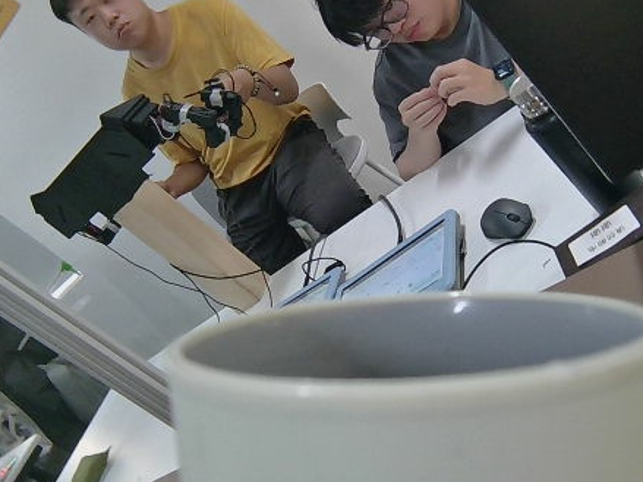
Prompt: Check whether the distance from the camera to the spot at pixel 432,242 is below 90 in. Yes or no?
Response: Yes.

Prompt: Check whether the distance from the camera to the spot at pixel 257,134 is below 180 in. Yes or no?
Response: Yes.

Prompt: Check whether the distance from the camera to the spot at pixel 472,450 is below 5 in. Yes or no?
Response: Yes.

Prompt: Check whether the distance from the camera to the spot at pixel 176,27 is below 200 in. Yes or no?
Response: Yes.

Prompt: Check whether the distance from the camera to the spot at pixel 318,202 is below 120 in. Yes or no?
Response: Yes.

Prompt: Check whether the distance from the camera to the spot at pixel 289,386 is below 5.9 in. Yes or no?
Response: Yes.

